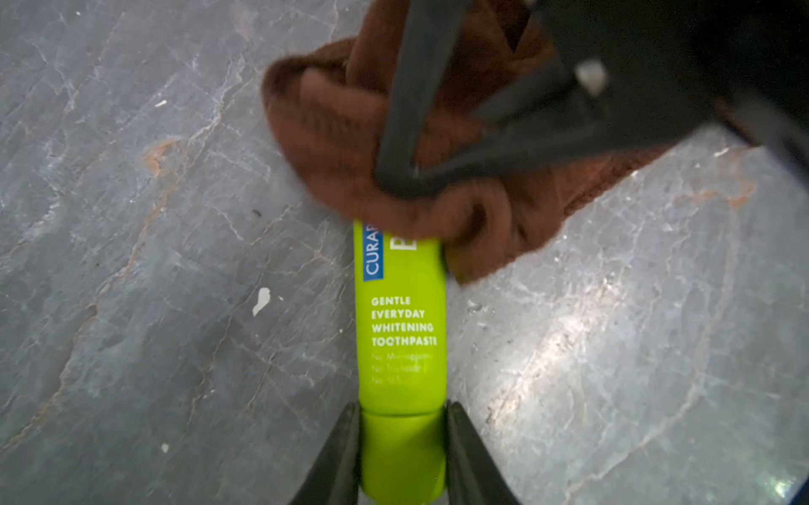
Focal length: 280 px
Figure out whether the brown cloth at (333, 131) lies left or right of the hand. Left
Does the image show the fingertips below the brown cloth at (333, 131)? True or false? True
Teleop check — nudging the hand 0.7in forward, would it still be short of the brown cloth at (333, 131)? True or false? True
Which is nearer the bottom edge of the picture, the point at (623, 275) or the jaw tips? The jaw tips
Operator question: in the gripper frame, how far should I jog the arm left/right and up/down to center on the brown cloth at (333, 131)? 2cm left, then 8cm up
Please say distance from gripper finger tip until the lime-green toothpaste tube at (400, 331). 3cm
